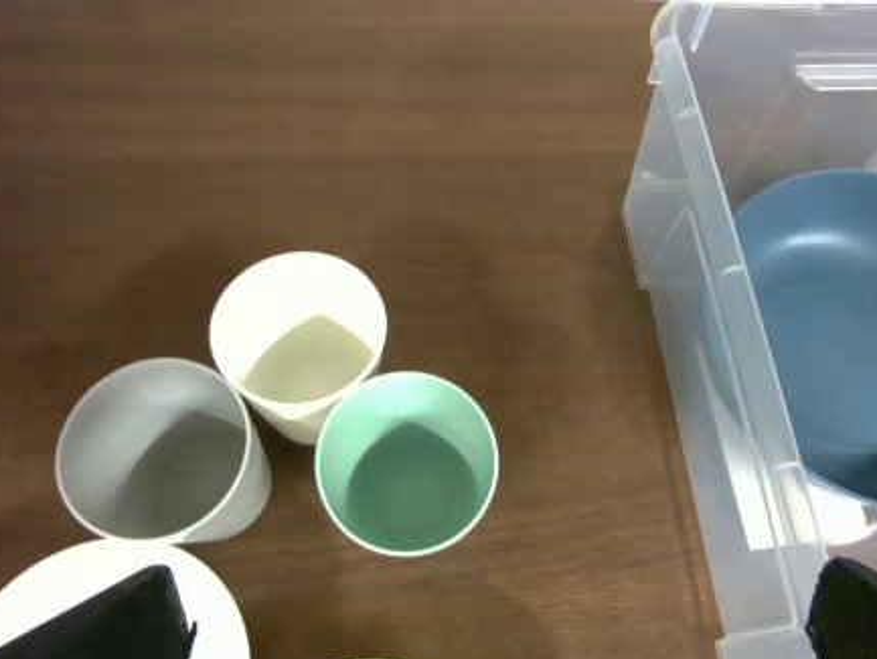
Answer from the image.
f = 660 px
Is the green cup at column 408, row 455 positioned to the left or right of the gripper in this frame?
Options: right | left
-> left
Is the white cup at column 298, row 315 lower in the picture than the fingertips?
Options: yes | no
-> no
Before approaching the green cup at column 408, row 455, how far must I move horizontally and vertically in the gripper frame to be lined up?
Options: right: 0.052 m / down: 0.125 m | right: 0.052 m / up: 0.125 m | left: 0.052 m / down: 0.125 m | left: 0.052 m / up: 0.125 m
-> left: 0.052 m / down: 0.125 m
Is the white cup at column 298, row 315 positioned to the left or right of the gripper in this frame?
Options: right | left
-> left
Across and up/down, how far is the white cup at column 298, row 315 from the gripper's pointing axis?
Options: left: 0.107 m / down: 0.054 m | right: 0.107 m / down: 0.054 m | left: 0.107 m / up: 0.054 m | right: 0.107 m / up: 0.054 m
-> left: 0.107 m / down: 0.054 m
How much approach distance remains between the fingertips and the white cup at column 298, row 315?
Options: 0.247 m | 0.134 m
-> 0.247 m
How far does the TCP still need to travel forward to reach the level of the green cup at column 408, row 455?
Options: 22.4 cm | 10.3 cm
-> 22.4 cm
